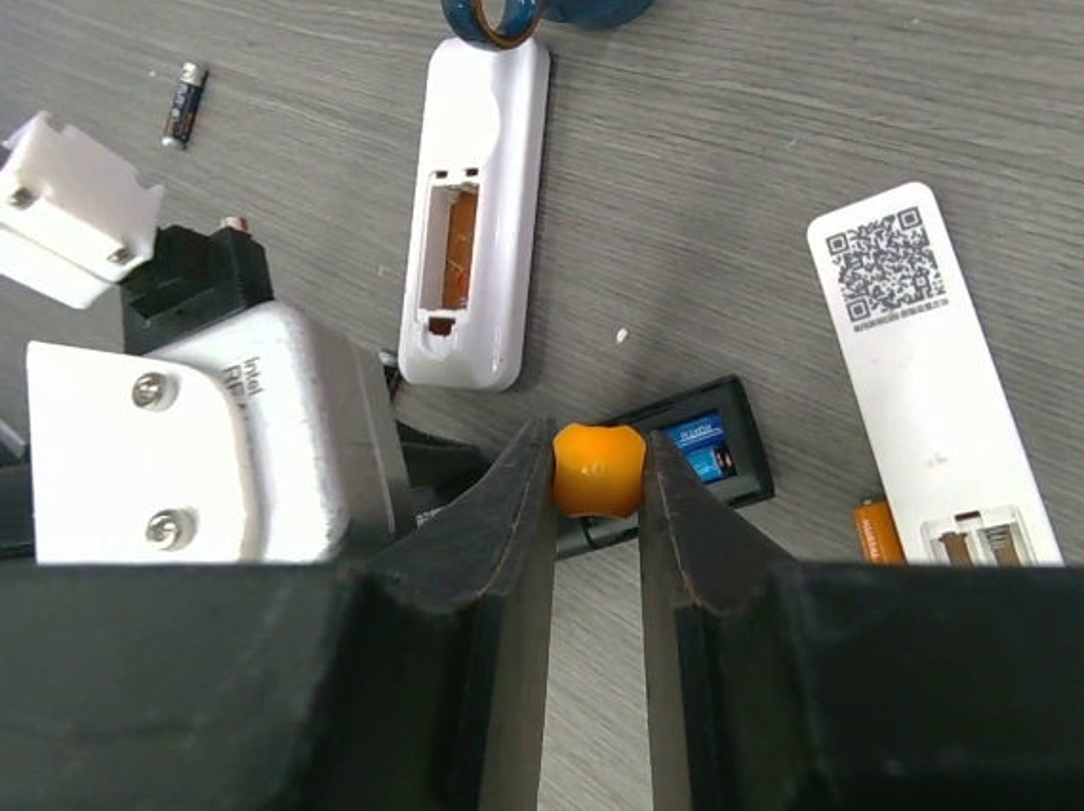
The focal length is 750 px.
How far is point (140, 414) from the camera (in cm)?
10.2
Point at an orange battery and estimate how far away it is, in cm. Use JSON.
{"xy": [873, 520], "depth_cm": 20.6}
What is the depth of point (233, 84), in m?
0.361
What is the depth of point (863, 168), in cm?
22.6
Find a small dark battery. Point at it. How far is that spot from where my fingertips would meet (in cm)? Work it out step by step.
Where the fingertips would meet: pixel (598, 443), depth ~ 14.9 cm
Small dark battery: pixel (187, 96), depth ~ 36.5 cm
Ahead = object depth - fingertip depth = 36.5 - 14.9 = 21.6 cm
Right of the fingertips ~ -20.7 cm
Down from the fingertips ~ -14.5 cm
Distance = sqrt(ahead**2 + right**2 + down**2) = sqrt(21.6**2 + (-20.7)**2 + (-14.5)**2) = 33.2 cm
